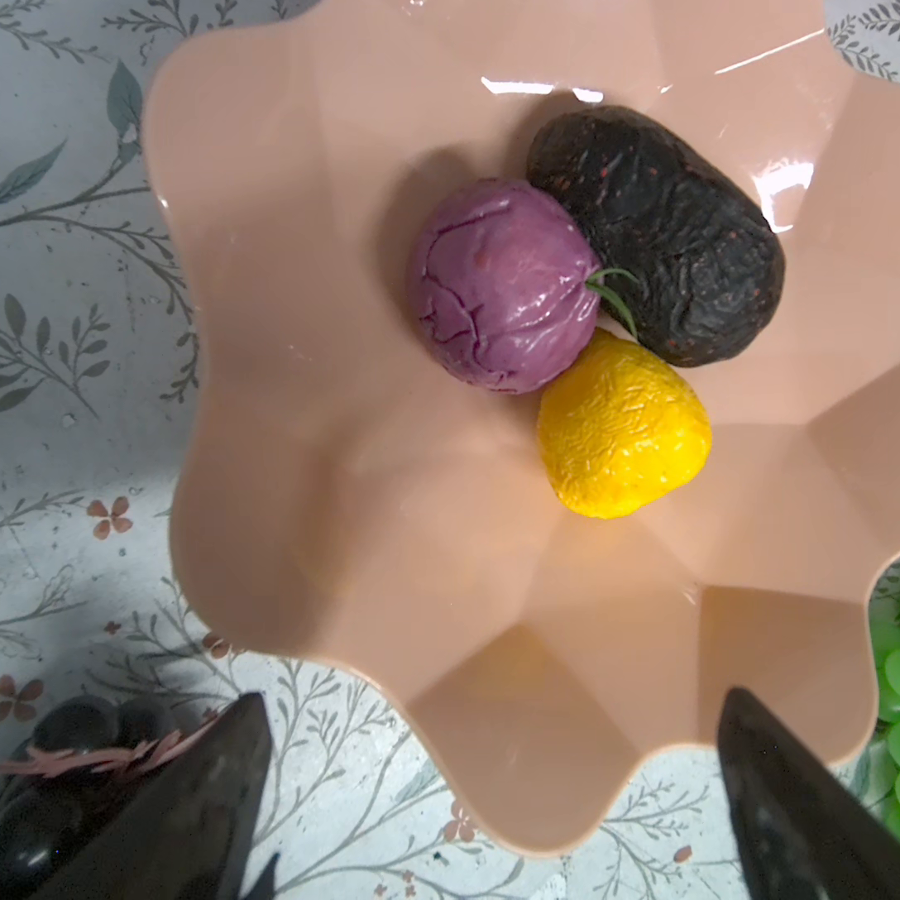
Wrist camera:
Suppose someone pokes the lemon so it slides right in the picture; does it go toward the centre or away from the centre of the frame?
away from the centre
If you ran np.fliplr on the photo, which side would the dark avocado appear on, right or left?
left
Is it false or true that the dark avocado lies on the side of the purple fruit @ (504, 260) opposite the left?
true
